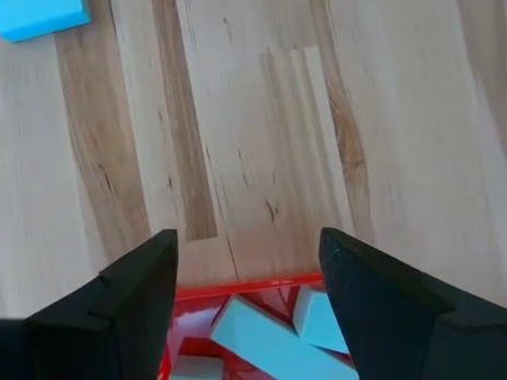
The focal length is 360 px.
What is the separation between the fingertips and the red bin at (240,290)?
About 12.9 cm.
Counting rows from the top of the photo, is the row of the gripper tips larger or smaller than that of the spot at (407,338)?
Smaller.
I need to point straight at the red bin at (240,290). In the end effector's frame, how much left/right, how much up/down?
Right 0.2 cm / down 8.6 cm.
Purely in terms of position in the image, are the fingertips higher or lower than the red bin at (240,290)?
Higher.
